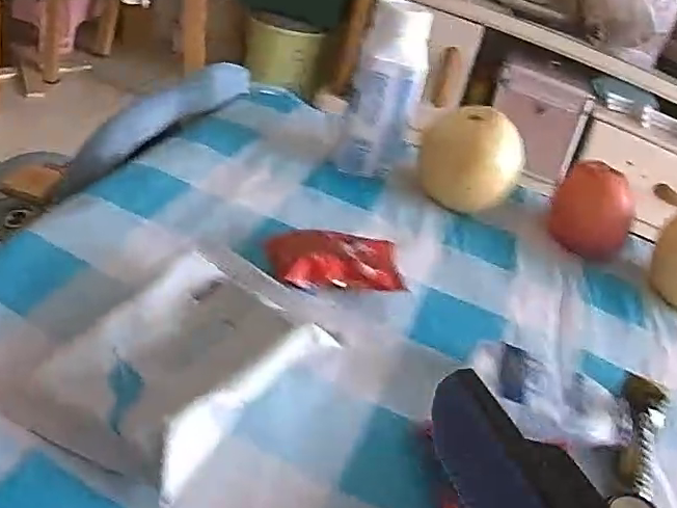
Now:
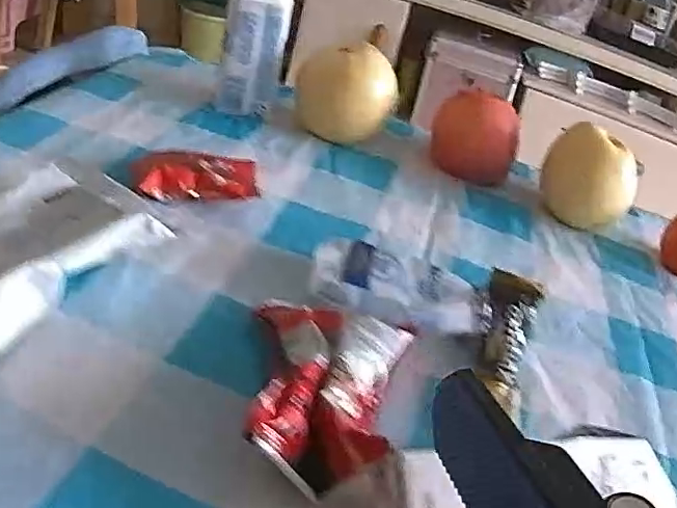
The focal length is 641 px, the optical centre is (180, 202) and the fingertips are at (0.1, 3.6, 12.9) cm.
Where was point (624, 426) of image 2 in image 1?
out of view
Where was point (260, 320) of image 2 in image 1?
[424, 437]
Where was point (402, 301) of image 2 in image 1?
[554, 417]
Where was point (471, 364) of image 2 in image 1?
[606, 473]
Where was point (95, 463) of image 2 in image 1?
out of view
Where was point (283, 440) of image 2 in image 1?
out of view
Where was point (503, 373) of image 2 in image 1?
[639, 488]
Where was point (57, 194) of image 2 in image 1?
[206, 289]
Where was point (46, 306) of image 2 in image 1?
[220, 437]
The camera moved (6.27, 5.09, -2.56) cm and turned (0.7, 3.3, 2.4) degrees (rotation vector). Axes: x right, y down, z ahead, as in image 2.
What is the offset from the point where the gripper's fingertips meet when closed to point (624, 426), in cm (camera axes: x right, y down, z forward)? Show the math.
Same point in image 1: out of view, so can't triangulate
Depth by eye ≈ 24.9 cm
Right of the camera ≈ 22.2 cm
Down from the camera ≈ 11.2 cm
From the fingertips = (right, down, depth) − fingertips = (22.2, 11.2, 24.9) − (0.1, 3.6, 12.9) = (22.1, 7.6, 12.0) cm
Between the fingers? no
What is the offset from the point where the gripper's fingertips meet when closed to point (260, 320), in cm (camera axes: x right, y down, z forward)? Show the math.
Same point in image 1: (424, 437)
Lens distortion: too large to triangulate
Depth by eye ≈ 29.8 cm
Right of the camera = (x − centre x) × depth ÷ focal length = (260 − 180) × 29.8 ÷ 641 = 3.7 cm
Down from the camera = (y − centre y) × depth ÷ focal length = (320 − 202) × 29.8 ÷ 641 = 5.5 cm
From the fingertips = (right, down, depth) − fingertips = (3.7, 5.5, 29.8) − (0.1, 3.6, 12.9) = (3.6, 1.9, 16.9) cm
Between the fingers? no
